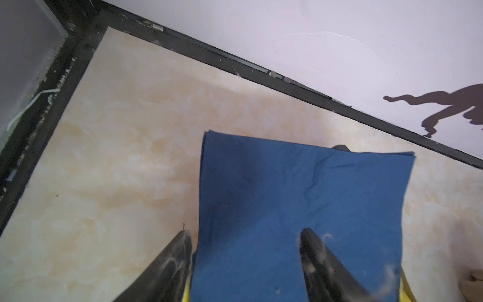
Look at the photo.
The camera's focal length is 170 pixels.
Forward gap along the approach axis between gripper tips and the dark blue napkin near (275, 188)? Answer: The along-axis distance from the fingertips to the dark blue napkin works out to 47 millimeters.
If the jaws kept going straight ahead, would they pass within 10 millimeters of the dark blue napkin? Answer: no
